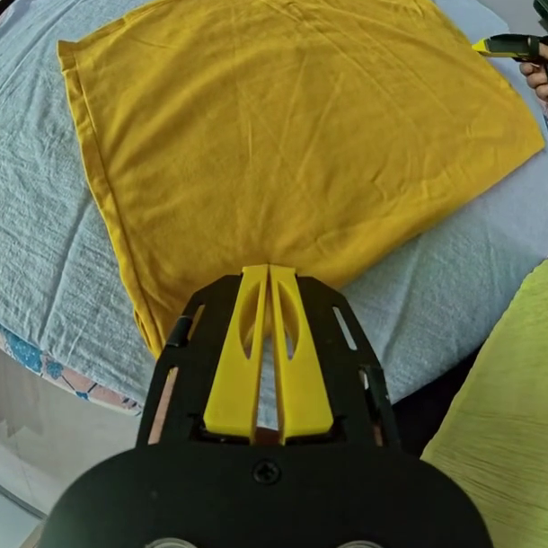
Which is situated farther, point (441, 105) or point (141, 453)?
point (441, 105)

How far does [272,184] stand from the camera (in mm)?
184

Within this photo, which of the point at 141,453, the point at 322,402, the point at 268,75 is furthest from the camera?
the point at 268,75

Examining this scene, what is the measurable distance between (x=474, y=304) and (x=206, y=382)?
0.869 feet

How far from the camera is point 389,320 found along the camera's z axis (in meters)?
0.196

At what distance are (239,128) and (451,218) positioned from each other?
0.211 metres

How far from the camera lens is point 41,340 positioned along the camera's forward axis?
158mm

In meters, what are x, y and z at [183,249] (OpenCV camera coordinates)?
(-0.063, -0.018, 0.171)

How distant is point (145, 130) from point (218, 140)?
2.51 inches

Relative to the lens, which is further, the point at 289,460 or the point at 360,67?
the point at 360,67

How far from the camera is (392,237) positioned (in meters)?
0.187

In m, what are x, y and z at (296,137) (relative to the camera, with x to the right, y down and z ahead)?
(0.019, -0.111, 0.189)

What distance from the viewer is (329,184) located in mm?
189

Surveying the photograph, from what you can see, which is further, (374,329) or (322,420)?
(374,329)

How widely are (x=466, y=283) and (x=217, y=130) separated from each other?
26.7 centimetres

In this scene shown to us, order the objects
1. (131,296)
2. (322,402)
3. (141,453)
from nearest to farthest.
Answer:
1. (141,453)
2. (322,402)
3. (131,296)

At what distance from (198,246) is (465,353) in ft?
0.885

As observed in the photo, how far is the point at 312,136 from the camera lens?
19.1cm

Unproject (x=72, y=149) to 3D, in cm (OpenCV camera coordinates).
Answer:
(-18.7, -11.7, 17.3)

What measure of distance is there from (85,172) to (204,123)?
0.105m

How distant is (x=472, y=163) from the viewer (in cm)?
21.1

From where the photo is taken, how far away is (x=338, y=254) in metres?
0.184

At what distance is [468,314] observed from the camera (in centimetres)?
20.8
